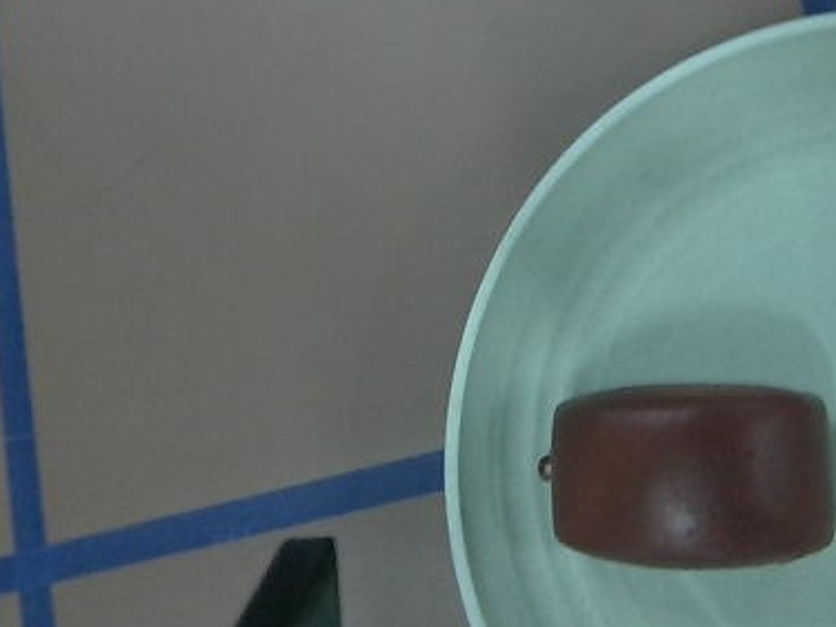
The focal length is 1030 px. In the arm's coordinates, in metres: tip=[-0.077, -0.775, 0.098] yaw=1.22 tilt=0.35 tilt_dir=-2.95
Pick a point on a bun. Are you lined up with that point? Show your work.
Bun: at (694, 476)
Going straight down, the gripper lands at: (675, 519)
Offset right in the picture ≈ 0.005 m
Offset up in the picture ≈ 0.008 m
Picture right, in the arm's axes = (cos(yaw), sin(yaw)) = (cos(1.22), sin(1.22)) = (0.344, 0.939)
Picture up, in the arm's axes = (-sin(yaw), cos(yaw)) = (-0.939, 0.344)
Move = offset right × picture right + offset up × picture up = 0.005 × (0.344, 0.939) + 0.008 × (-0.939, 0.344) = (-0.006, 0.007) m
New position = tip + move = (-0.077, -0.775) + (-0.006, 0.007) = (-0.083, -0.768) m
Distance to move = √((-0.006)² + 0.007²) = 0.009 m
Lined up (within 0.02 m)? 0.009 < 0.02, so yes
